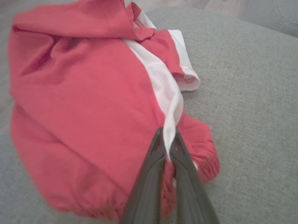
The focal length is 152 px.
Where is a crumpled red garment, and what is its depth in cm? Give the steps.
Location: (86, 102)
Endpoints: (10, 129), (199, 84)
Apparent size = sqrt((199 - 10)^2 + (129 - 84)^2) = 194 px
Actual size ≈ 15.4 cm
Depth = focal length * actual size / apparent size = 152 * 15.4 / 194 = 12.1 cm
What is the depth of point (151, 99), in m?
0.11
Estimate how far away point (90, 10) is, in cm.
14.3
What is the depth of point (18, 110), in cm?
11.6
